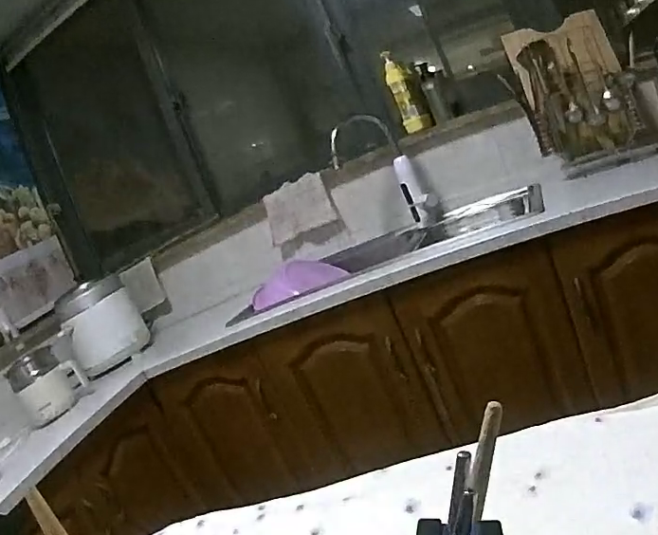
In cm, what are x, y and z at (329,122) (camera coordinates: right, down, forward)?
(-1.1, -47.9, 190.0)

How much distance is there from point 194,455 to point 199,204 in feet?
3.15

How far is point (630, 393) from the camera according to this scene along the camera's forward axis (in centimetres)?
111.1

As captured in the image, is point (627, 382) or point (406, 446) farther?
point (406, 446)

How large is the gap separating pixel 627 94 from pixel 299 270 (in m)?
0.97

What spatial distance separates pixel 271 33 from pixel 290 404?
1257 mm

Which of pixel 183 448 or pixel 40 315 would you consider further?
pixel 40 315

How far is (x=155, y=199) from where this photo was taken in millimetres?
2184

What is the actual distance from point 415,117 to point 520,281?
709 millimetres

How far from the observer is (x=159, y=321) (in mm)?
2101

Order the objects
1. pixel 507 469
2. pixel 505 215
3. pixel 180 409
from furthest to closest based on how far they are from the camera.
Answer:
pixel 180 409 → pixel 505 215 → pixel 507 469

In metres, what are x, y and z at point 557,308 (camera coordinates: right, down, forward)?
(0.464, 0.076, 1.125)

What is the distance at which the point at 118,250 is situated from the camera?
89.91 inches

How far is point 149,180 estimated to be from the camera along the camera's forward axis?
2.18m

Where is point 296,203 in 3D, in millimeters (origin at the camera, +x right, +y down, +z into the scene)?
(-104, -199, 1807)

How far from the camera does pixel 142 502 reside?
4.295ft

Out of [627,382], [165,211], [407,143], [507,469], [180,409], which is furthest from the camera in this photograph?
[165,211]

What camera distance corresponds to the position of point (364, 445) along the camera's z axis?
4.423 ft

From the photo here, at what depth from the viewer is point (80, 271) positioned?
230.9 cm

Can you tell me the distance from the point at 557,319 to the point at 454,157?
662mm

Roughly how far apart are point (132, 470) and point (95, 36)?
169.4 cm

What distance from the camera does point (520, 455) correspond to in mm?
439

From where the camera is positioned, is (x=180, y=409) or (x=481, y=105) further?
(x=481, y=105)
